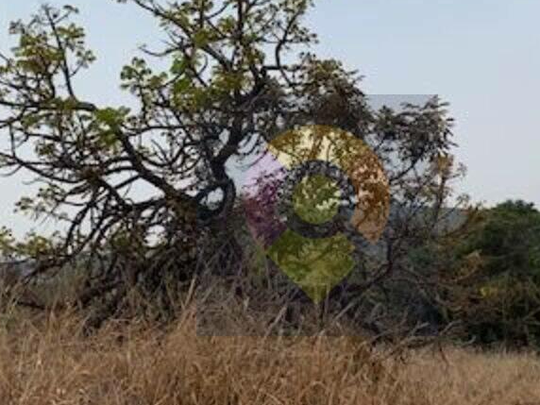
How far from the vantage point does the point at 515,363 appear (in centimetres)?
1469

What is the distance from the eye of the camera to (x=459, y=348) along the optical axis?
1354 cm

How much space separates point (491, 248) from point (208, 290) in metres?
24.3

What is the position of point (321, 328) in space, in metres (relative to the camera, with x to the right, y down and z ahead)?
(0.38, 0.92, 7.12)

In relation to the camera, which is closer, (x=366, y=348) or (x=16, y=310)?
(x=16, y=310)

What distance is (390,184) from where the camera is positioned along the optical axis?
10.5 m

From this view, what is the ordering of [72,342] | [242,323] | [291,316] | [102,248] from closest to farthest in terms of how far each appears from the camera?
1. [72,342]
2. [242,323]
3. [291,316]
4. [102,248]

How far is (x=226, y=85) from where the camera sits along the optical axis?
32.1 feet

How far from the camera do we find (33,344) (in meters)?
4.95

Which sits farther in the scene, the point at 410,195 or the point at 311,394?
the point at 410,195

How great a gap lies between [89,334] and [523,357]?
12164 millimetres

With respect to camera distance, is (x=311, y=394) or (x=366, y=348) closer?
(x=311, y=394)

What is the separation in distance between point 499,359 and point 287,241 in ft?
24.3

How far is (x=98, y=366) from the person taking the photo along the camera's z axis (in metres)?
5.44

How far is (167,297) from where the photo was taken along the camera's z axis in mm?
8190

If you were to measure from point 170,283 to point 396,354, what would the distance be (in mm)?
2298

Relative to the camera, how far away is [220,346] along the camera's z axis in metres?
5.92

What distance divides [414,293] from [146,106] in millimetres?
3501

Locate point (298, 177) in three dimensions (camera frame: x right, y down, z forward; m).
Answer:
(0.30, -0.26, 9.91)

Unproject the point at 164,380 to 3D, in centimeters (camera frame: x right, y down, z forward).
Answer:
(-59, 101, 554)

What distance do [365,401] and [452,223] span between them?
4.66 m

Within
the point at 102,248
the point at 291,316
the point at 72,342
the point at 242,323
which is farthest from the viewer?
the point at 102,248

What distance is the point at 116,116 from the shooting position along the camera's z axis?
30.9ft
